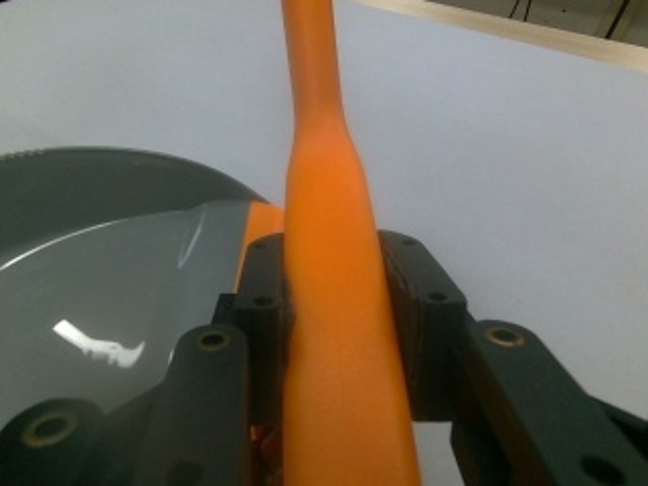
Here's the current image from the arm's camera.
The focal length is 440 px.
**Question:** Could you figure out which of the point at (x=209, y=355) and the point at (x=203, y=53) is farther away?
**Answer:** point at (x=203, y=53)

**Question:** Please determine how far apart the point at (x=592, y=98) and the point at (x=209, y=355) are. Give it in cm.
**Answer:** 30.2

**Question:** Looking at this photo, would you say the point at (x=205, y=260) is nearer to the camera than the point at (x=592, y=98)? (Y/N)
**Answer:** Y

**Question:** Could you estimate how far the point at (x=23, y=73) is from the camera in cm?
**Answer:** 28.2

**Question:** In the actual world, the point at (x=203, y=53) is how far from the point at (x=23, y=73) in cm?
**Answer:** 12.2

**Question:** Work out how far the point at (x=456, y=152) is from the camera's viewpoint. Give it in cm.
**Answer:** 23.7

